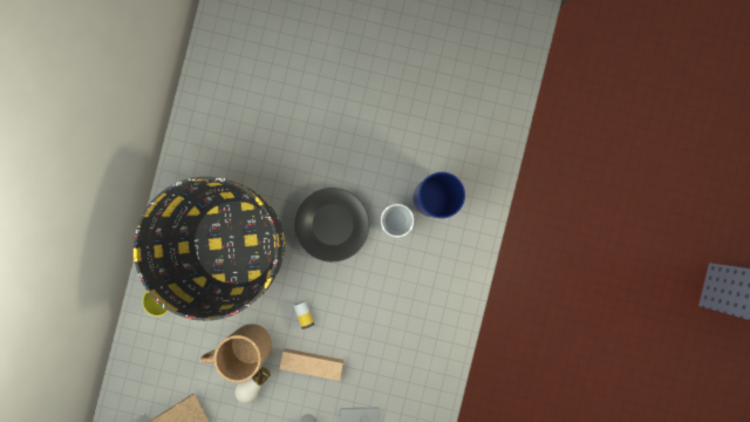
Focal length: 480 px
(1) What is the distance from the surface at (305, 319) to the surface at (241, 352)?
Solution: Around 14.6 centimetres.
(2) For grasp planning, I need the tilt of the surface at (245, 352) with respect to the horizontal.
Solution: Around 0 deg.
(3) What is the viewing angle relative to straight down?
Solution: Around 0 deg.
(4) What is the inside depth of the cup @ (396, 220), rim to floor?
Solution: Around 5.5 centimetres.
